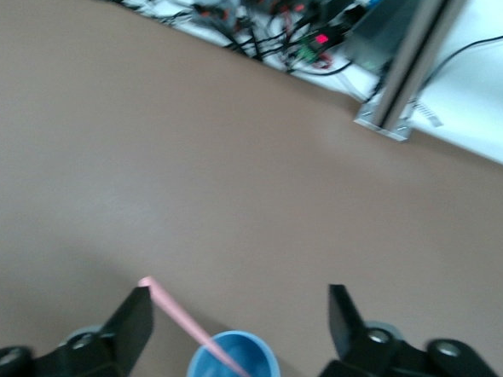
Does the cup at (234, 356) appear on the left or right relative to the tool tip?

left

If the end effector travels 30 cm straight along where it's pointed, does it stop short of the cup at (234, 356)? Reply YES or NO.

NO

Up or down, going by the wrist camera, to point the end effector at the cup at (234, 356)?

down

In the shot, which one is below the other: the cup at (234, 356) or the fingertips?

the cup at (234, 356)

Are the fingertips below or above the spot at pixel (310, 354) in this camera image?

above

